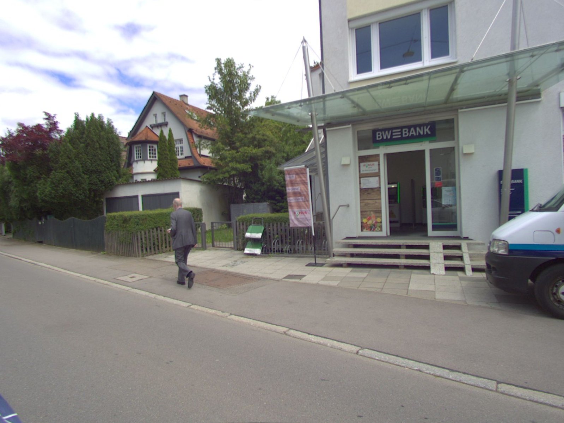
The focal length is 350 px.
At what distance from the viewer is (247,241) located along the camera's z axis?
10.7m

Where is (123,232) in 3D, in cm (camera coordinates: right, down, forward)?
(-511, 66, 1107)

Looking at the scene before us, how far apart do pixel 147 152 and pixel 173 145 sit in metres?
4.19

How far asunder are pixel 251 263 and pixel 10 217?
65.0 feet

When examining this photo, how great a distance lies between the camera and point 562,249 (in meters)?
4.31

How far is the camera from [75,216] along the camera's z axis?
667 inches

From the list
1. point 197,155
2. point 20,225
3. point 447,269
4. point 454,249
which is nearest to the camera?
point 447,269

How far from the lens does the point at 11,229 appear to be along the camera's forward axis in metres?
24.5

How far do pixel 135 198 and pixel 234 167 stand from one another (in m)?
5.39

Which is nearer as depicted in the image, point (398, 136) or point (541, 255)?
point (541, 255)

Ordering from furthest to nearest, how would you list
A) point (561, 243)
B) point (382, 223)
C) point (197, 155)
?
point (197, 155), point (382, 223), point (561, 243)

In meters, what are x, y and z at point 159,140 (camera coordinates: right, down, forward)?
(-9.77, -5.46, 27.44)

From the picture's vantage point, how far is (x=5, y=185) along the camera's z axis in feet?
59.9

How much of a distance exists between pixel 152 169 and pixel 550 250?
26644 millimetres

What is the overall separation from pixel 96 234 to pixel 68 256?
1192 millimetres

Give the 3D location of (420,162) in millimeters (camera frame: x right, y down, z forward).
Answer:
(5126, -1752, 13377)

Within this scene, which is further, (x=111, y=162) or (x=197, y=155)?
(x=197, y=155)

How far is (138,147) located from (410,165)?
21288mm

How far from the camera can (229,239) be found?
43.5 ft

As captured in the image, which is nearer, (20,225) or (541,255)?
(541,255)

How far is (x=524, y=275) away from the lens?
4534mm

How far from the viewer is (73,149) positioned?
15.9 m

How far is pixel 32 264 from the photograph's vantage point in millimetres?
10573
